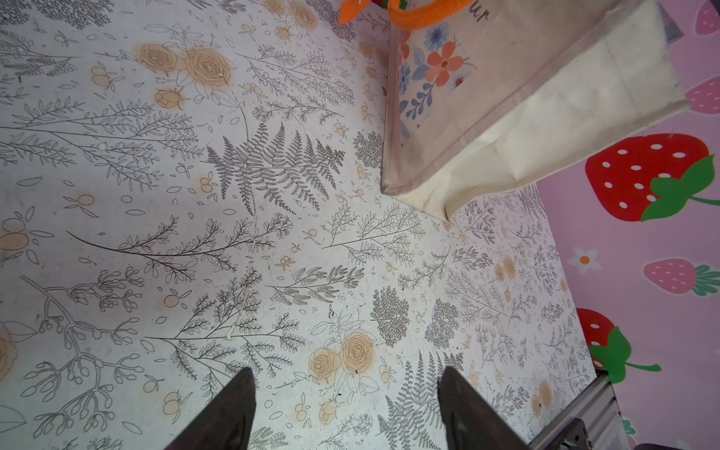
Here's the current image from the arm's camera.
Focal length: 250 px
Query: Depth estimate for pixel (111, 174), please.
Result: 19.5 cm.
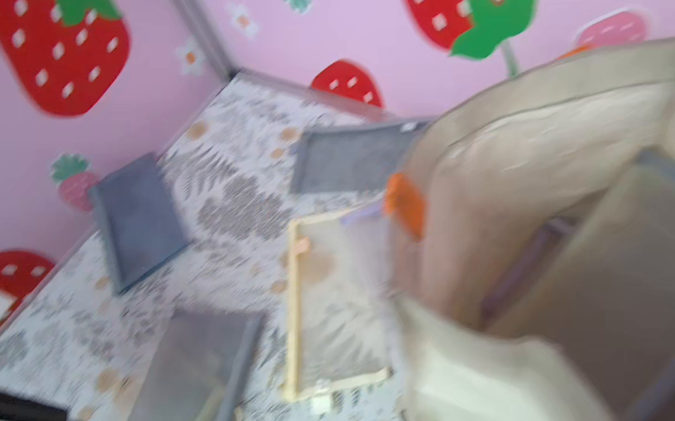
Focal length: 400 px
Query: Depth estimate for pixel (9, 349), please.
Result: 58.8 cm.
